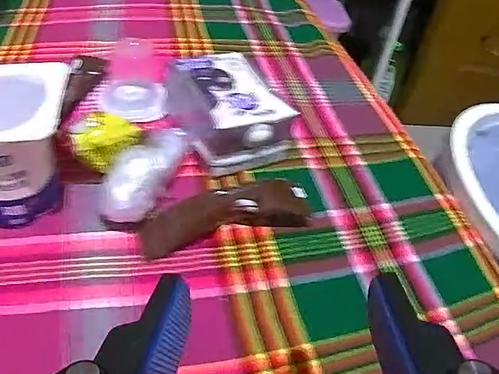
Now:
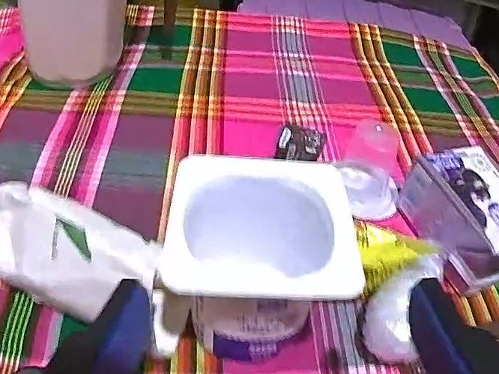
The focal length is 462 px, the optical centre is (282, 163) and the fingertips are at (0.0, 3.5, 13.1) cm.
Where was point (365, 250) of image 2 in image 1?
[99, 131]
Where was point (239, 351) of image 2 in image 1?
[0, 216]
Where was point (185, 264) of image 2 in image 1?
out of view
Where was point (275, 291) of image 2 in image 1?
out of view
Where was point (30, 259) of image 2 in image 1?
out of view
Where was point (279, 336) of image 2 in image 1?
[21, 195]
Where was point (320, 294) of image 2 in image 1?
[16, 139]
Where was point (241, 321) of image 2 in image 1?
out of view
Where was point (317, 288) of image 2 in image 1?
[16, 135]
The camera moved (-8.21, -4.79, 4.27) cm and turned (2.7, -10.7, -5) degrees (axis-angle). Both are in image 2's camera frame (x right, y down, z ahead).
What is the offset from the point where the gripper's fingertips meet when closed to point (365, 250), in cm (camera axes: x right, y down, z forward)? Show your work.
In image 1: (99, 131)
Lens distortion: too large to triangulate
Depth ≈ 18.7 cm
Right of the camera = (x - centre x) · depth / focal length = (365 - 282) · 18.7 / 462 = 3.4 cm
Down from the camera = (y - centre y) · depth / focal length = (250 - 163) · 18.7 / 462 = 3.5 cm
From the fingertips = (right, down, depth) - fingertips = (3.4, 3.5, 18.7) - (0.0, 3.5, 13.1) = (3.4, 0.0, 5.6) cm
Would the fingertips close on that exact spot? no
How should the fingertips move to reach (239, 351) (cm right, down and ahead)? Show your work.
In image 1: (0, 216)
Lens distortion: too large to triangulate
Depth ≈ 16.5 cm
Right of the camera ≈ -1.7 cm
Down from the camera ≈ 7.2 cm
From the fingertips = (right, down, depth) - fingertips = (-1.7, 7.2, 16.5) - (0.0, 3.5, 13.1) = (-1.7, 3.7, 3.4) cm
Would the fingertips close on that exact spot? no
